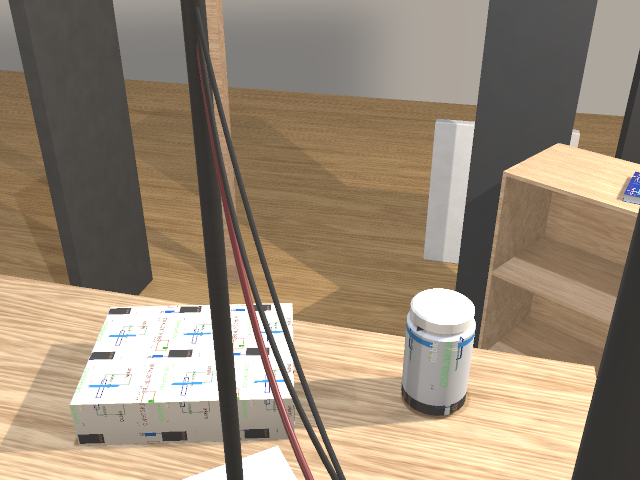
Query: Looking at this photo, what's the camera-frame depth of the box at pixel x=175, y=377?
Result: 2.2 feet
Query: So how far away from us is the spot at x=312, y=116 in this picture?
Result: 14.9 feet
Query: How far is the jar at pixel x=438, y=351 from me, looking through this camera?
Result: 2.1 feet
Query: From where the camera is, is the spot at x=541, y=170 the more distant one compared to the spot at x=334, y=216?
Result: No
